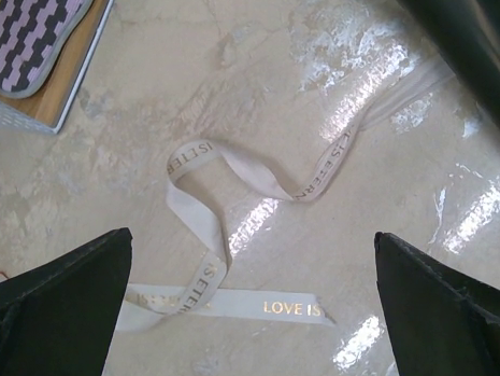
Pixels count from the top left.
**Question:** If the ribbon near (x=246, y=177) and the striped sponge near (x=31, y=15) swapped places, on which side of the striped sponge near (x=31, y=15) would the ribbon near (x=246, y=177) then be in the image, left or right?
**Answer:** left

**Question:** Ranking the objects by how close they appear to the image's bottom edge, closest first, does the striped sponge near (x=31, y=15) rank above the ribbon near (x=246, y=177)?
**Answer:** no

**Question:** From the camera, which is not to the left of the other, the striped sponge near (x=31, y=15) or the ribbon near (x=246, y=177)?
**Answer:** the ribbon

**Question:** Printing this photo line by line beginning at the top, would the striped sponge near (x=31, y=15) start printing later than the ribbon near (x=246, y=177)?
**Answer:** no

